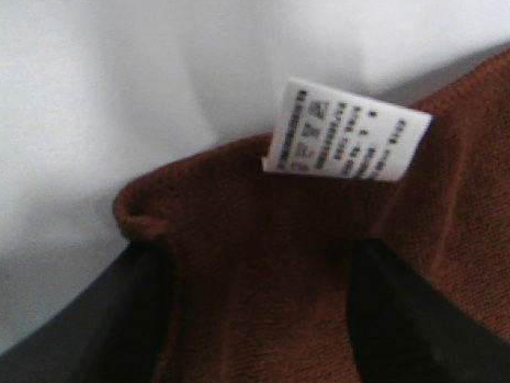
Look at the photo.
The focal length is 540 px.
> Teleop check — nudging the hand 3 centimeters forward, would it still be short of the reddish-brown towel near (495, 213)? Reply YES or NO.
NO
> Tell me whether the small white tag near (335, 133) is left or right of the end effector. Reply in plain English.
In this image, the small white tag near (335, 133) sits on the gripper's right.
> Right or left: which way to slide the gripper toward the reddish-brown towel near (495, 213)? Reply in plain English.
Relative to the gripper, the reddish-brown towel near (495, 213) is on the right.
